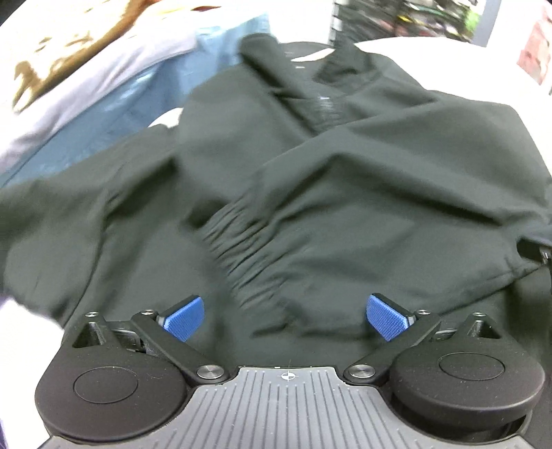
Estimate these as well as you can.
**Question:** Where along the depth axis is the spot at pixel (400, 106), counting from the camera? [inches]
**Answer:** Approximately 8.0 inches.

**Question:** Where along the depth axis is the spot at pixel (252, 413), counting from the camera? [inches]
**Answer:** Approximately 1.9 inches.

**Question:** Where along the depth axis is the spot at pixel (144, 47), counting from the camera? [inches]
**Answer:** Approximately 14.8 inches.

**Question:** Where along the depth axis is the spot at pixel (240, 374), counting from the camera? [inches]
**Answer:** Approximately 2.4 inches.

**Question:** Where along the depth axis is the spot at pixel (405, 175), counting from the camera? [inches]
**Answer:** Approximately 6.7 inches.

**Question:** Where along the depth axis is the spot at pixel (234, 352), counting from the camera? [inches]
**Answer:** Approximately 6.2 inches.

